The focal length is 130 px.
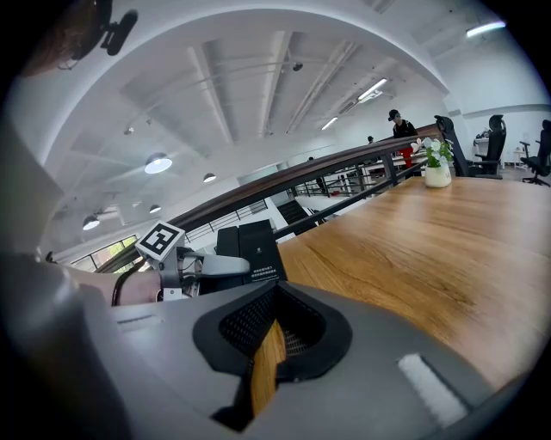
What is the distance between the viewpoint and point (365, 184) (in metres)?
2.301

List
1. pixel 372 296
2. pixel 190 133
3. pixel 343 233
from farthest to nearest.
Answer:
pixel 190 133, pixel 343 233, pixel 372 296

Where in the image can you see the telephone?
(250, 250)

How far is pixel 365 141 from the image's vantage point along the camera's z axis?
4.245 meters

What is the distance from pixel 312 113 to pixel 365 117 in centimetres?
209.7

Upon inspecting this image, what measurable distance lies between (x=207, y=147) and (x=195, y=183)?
174.8 centimetres

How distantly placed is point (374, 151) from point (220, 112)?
4136 mm

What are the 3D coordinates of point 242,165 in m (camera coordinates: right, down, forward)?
(-1.630, -2.397, 5.719)

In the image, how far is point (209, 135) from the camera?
12.769ft

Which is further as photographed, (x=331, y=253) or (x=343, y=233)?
(x=343, y=233)

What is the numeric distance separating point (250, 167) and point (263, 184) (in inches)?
233.05

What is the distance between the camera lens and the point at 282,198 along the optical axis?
6.751 m

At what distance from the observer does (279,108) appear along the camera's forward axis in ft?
12.377

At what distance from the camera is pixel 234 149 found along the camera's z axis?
213.31 inches

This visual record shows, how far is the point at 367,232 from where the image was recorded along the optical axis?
31.2 centimetres

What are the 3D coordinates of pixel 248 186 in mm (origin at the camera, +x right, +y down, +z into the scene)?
(-107, -111, 467)

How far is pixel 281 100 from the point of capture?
3314 mm
